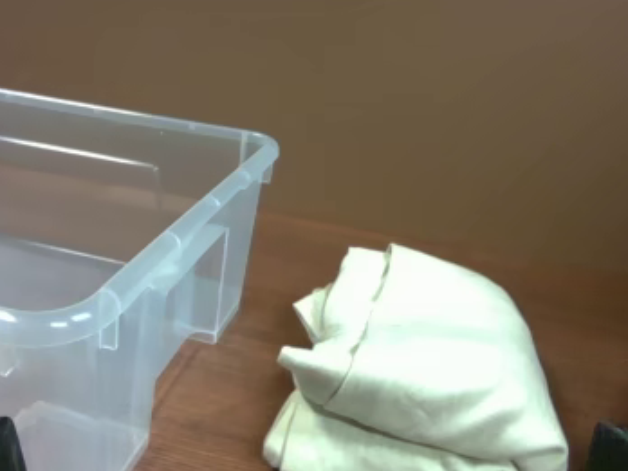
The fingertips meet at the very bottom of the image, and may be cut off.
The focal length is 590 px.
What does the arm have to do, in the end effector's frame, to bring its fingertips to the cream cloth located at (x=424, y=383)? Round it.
Right by 0.05 meters, down by 0.13 meters and forward by 0.18 meters.
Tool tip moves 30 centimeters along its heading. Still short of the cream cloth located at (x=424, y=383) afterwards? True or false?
False.
